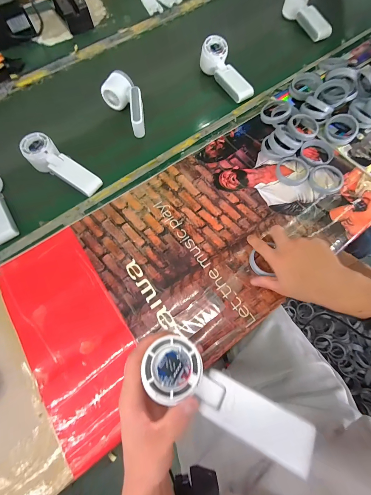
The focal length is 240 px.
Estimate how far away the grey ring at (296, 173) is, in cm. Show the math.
Opposite edges: (276, 171), (310, 171)
Actual span ≈ 6.4 cm
Apparent span = 310 - 276 = 34 px
Distance from the camera = focal length · actual span / apparent span = 240 · 6.4 / 34 = 45.2 cm
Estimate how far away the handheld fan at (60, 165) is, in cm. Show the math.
Opposite edges: (23, 137), (94, 194)
Actual span ≈ 17.4 cm
Apparent span = √((94 - 23)² + (194 - 137)²) = 91 px
Distance from the camera = focal length · actual span / apparent span = 240 · 17.4 / 91 = 45.9 cm
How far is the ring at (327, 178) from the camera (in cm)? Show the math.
Opposite edges: (307, 180), (343, 180)
Actual span ≈ 6.6 cm
Apparent span = 343 - 307 = 36 px
Distance from the camera = focal length · actual span / apparent span = 240 · 6.6 / 36 = 44.0 cm
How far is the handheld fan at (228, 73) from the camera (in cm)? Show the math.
Opposite edges: (206, 37), (243, 101)
Actual span ≈ 16.6 cm
Apparent span = √((243 - 206)² + (101 - 37)²) = 74 px
Distance from the camera = focal length · actual span / apparent span = 240 · 16.6 / 74 = 53.8 cm
